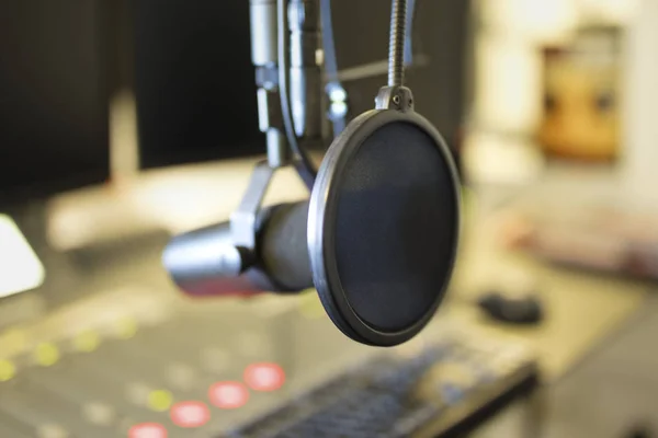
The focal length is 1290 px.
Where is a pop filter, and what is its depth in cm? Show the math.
Pixel: (385, 226)
Edge pixels: (374, 344), (400, 88)
Size in the image = √((400 − 374)² + (344 − 88)²) = 257 px
True size ≈ 18.5 cm
Depth = focal length × true size / size in the image = 1290 × 18.5 / 257 = 92.9 cm
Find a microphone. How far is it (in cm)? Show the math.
Pixel: (240, 264)
Edge pixels: (167, 269), (306, 245)
Size in the image = √((306 − 167)² + (269 − 245)²) = 141 px
True size ≈ 11.2 cm
Depth = focal length × true size / size in the image = 1290 × 11.2 / 141 = 102.5 cm
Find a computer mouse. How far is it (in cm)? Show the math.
Pixel: (512, 308)
Edge pixels: (477, 302), (543, 312)
Size in the image = √((543 − 477)² + (312 − 302)²) = 67 px
True size ≈ 7.8 cm
Depth = focal length × true size / size in the image = 1290 × 7.8 / 67 = 150.2 cm
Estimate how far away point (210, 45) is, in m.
1.252
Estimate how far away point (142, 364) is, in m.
1.222
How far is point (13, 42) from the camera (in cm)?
109.5
